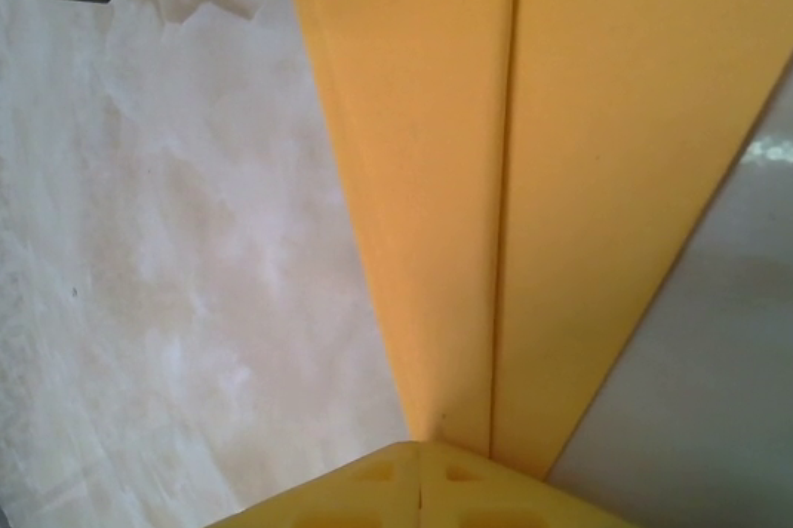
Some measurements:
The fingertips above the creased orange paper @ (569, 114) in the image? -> No.
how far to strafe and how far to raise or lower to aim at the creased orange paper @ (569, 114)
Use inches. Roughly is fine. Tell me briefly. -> 1 inch to the right and 2 inches up, roughly.
